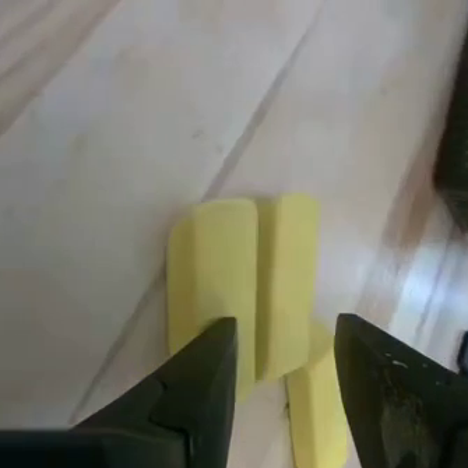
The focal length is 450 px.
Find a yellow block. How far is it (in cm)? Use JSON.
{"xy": [213, 242], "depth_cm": 10.5}
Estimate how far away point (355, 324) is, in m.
0.098
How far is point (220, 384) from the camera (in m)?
0.075
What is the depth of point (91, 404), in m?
0.098
